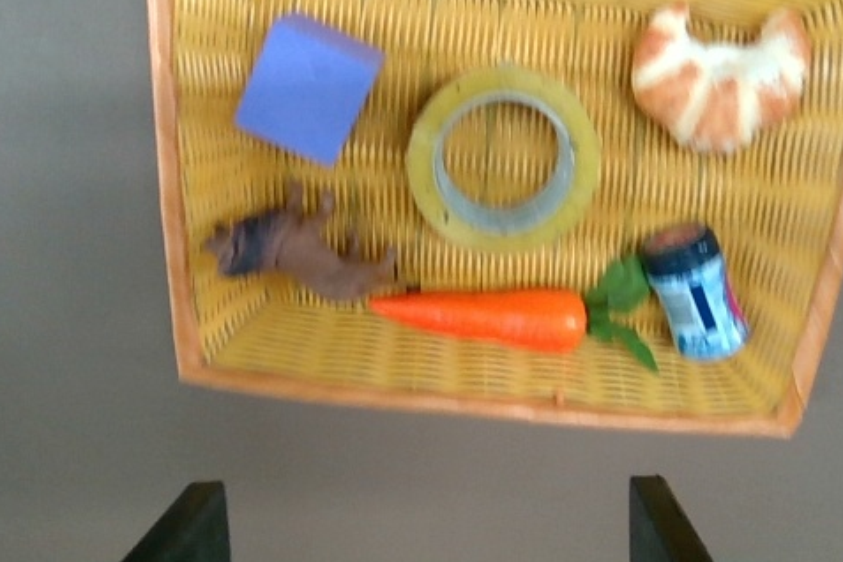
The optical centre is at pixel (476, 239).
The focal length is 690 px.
Prompt: Using the camera's axis convention (x right, y down, z forward), give the vector in centimetres that goes from the gripper's fingertips to the tape.
Response: 5.6, -7.7, 24.3

Prompt: Report the vector from the camera to the croissant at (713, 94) as three numbers in centimetres, with axes x right, y down, z forward.
Response: 13.4, -8.2, 38.6

